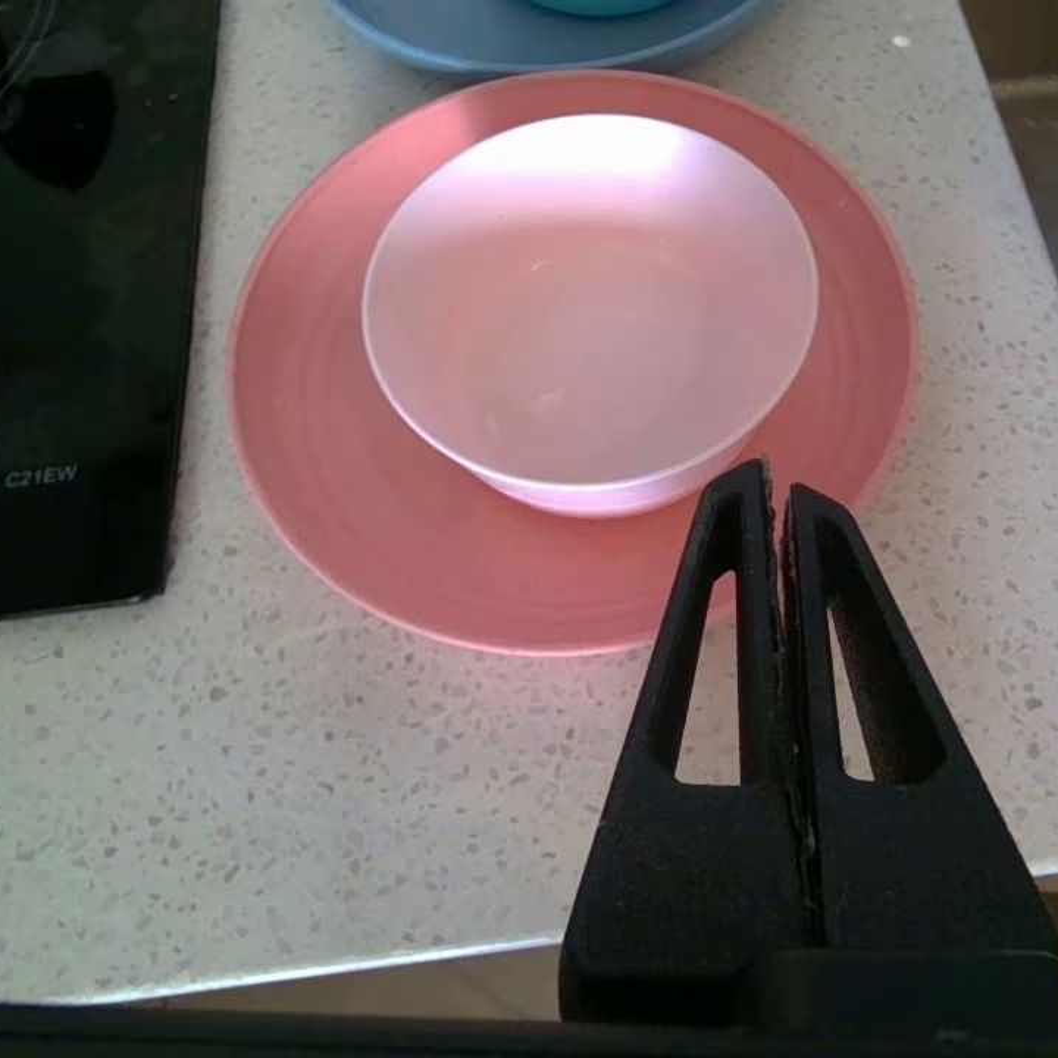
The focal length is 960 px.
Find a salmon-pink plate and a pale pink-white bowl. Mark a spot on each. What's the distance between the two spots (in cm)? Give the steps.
Salmon-pink plate: at (393, 531), depth ≈ 25.5 cm
Pale pink-white bowl: at (591, 310), depth ≈ 28.4 cm
Difference across the image ≈ 8.3 cm
Depth difference = 28.4 − 25.5 = 2.9 cm
Total distance = √(difference across the image² + depth difference²) = √(8.3² + 2.9²) = 8.8 cm
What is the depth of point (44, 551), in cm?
27.4
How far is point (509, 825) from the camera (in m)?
0.25
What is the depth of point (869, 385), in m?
0.26
